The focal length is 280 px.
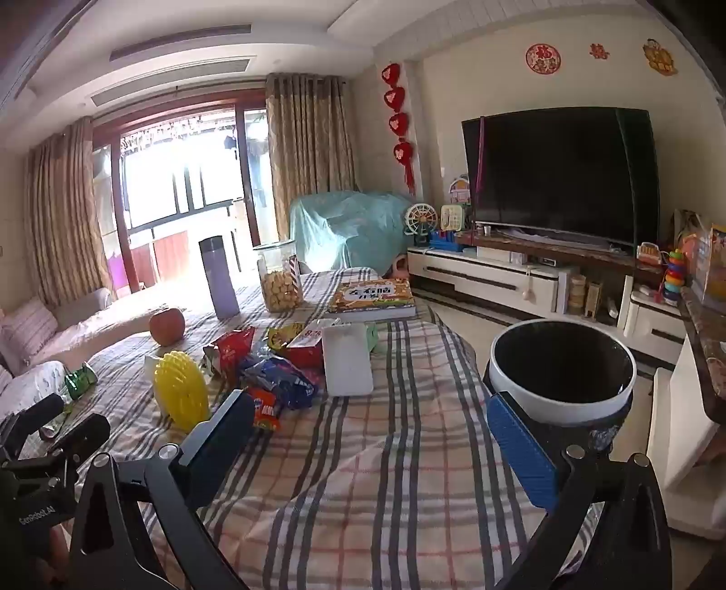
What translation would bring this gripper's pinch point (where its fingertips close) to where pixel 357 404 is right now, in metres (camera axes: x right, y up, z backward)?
(-0.014, -0.068, -0.175)

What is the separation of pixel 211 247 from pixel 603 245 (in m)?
1.656

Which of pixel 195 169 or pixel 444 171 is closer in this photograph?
pixel 444 171

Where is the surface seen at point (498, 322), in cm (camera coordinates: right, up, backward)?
(74.0, -5.8, -147.7)

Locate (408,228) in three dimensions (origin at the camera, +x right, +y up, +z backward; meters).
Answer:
(0.296, 0.635, -2.055)

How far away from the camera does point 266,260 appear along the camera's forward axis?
582 mm

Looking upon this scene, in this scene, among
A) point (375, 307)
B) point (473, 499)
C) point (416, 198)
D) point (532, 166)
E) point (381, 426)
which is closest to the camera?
point (473, 499)

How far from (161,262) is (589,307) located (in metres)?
4.528

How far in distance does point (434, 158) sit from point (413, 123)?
1.141ft

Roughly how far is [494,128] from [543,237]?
0.719 meters

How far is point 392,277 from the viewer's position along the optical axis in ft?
6.937

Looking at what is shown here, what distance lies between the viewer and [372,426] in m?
0.264

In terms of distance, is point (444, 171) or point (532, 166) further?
point (444, 171)

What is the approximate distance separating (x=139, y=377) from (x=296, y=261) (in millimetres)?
418

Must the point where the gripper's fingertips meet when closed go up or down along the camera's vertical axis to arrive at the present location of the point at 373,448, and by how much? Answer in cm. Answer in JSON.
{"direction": "down", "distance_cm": 8.7}

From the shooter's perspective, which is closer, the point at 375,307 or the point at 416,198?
the point at 375,307

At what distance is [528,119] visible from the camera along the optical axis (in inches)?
42.71

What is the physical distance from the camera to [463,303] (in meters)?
1.752

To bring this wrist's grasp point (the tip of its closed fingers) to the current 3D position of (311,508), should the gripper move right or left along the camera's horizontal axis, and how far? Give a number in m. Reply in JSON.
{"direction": "left", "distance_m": 0.047}

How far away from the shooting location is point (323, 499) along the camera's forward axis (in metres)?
0.189

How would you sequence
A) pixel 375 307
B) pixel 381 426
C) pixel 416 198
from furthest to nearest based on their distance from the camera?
pixel 416 198, pixel 375 307, pixel 381 426

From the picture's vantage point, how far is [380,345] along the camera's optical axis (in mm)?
402

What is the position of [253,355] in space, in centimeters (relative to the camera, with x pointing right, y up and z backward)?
(-14.0, -5.3, -31.7)

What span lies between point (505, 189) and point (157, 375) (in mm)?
1781

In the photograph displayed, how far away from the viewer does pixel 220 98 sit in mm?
1836

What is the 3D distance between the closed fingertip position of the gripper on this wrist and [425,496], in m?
0.129

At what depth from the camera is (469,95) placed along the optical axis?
4.831 ft
